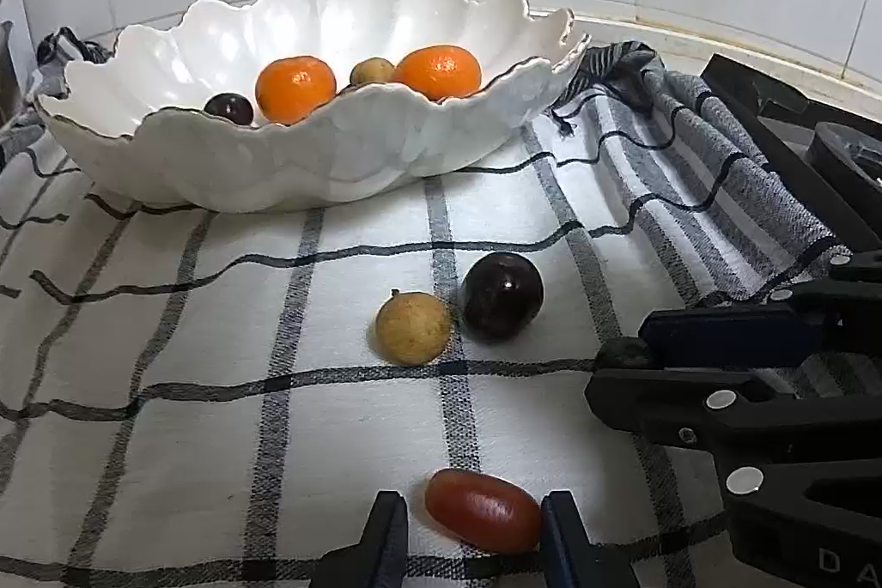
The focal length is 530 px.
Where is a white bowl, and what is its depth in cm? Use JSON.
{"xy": [356, 161], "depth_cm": 16.7}
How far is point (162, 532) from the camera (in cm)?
11.9
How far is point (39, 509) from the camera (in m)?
0.116
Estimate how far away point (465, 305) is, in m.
0.164
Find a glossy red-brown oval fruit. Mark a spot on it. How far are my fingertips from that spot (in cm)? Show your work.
Where the fingertips would meet: at (471, 508), depth ≈ 13.1 cm
Glossy red-brown oval fruit: at (489, 514), depth ≈ 11.9 cm
Forward = object depth − fingertip depth = 11.9 − 13.1 = -1.2 cm
Right of the fingertips ≈ 0.4 cm
Down from the fingertips ≈ -0.2 cm
Distance = √(forward² + right² + down²) = √((-1.2)² + 0.4² + (-0.2)²) = 1.3 cm
